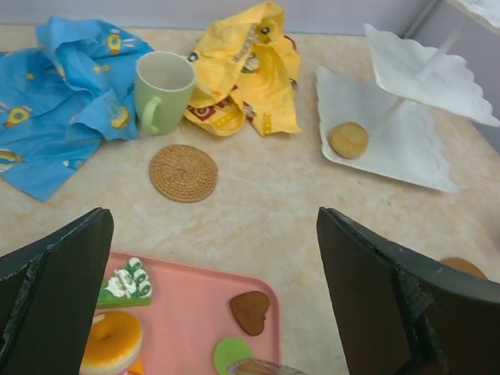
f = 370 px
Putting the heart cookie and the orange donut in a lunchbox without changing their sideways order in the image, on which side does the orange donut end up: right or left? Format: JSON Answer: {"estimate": "left"}
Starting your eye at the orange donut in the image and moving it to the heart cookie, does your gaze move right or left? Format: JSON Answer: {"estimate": "right"}
